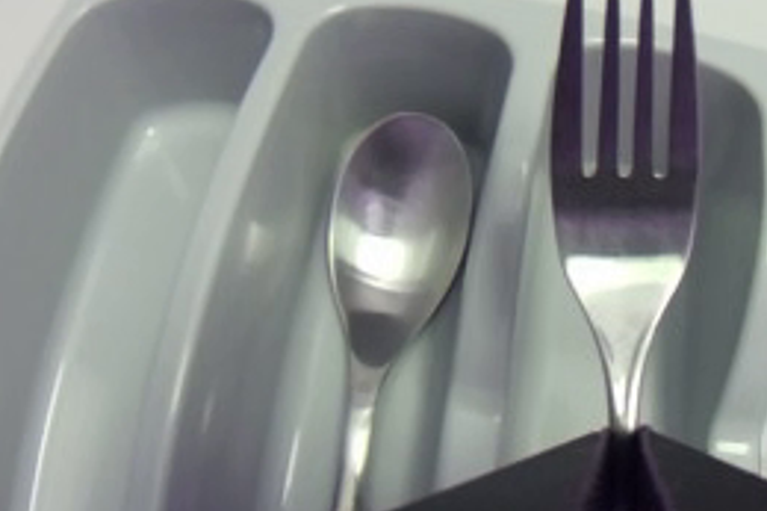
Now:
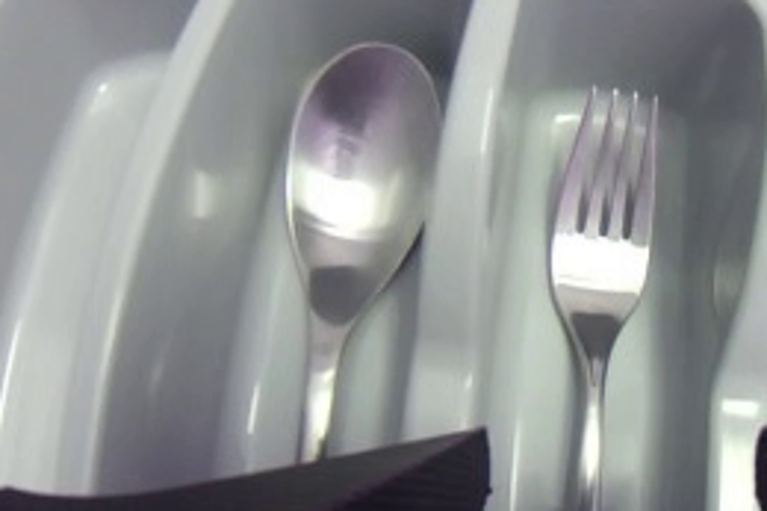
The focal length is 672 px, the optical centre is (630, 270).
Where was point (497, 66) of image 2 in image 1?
[529, 142]
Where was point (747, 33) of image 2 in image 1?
[747, 118]
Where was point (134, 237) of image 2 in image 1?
[202, 279]
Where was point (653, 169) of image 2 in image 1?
hidden
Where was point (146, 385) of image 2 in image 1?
[205, 411]
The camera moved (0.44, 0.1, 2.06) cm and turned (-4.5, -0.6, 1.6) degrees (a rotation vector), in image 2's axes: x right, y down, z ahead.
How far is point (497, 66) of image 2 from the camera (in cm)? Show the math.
In image 1: (529, 142)
Lens distortion: too large to triangulate
Depth by eye ≈ 12.7 cm
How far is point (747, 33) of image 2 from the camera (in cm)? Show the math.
In image 1: (747, 118)
Lens distortion: too large to triangulate
Depth by eye ≈ 14.7 cm
